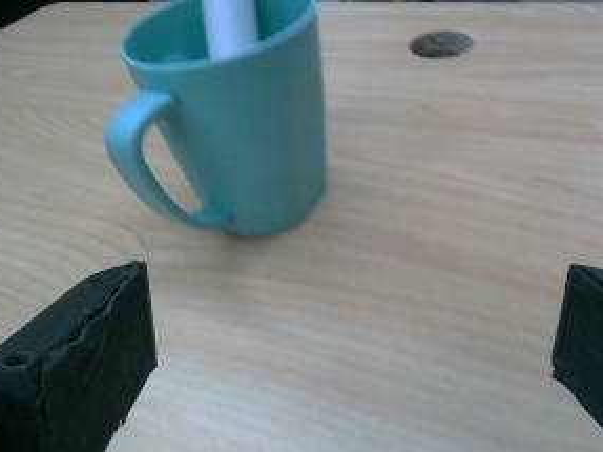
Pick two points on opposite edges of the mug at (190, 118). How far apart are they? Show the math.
Physical span ≈ 9.6 cm
Opposite edges: (112, 118), (324, 118)
Span in the image = 324 - 112 = 212 px
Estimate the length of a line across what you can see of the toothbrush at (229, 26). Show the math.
Physical span ≈ 2.3 cm
Opposite edges: (207, 30), (255, 23)
Span in the image = √((255 - 207)² + (30 - 23)²) = 49 px
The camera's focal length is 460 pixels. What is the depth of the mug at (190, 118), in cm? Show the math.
Distance = focal length · physical span / span in the image = 460 · 9.6 / 212 = 20.8 cm
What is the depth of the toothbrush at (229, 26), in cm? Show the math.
Distance = focal length · physical span / span in the image = 460 · 2.3 / 49 = 21.6 cm
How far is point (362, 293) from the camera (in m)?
0.21
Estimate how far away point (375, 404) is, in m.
0.17
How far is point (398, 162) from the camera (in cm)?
27.1
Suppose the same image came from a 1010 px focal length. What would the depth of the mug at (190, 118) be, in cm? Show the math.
Distance = focal length · physical span / span in the image = 1010 · 9.6 / 212 = 45.7 cm
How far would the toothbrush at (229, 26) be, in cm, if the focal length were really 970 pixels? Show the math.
Distance = focal length · physical span / span in the image = 970 · 2.3 / 49 = 45.5 cm
